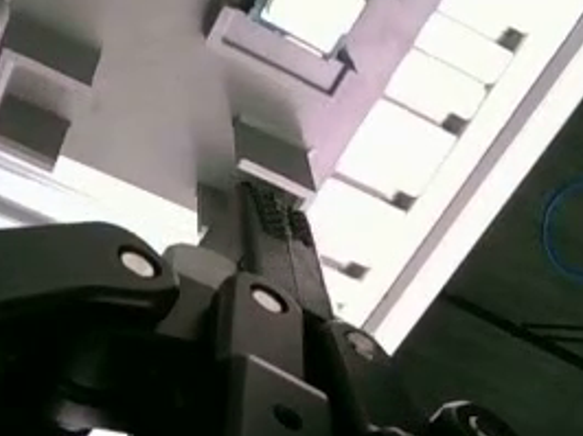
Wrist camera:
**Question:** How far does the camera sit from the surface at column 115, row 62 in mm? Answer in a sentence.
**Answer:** The depth is 345 mm.

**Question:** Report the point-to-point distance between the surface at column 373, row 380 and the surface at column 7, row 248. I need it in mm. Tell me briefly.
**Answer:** ~54 mm

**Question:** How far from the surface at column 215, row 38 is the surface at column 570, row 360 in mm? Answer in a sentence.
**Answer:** I get 1077 mm.

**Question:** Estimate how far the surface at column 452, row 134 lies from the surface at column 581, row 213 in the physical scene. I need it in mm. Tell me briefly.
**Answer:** approx 1074 mm

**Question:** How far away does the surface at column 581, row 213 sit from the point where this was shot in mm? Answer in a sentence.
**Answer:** I'd estimate 1388 mm.

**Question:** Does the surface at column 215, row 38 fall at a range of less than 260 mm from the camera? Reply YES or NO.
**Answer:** NO.

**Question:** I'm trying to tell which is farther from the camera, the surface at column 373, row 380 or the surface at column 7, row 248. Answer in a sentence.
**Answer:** The surface at column 373, row 380 is more distant.

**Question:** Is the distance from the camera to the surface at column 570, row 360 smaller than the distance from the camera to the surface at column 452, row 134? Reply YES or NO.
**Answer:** NO.

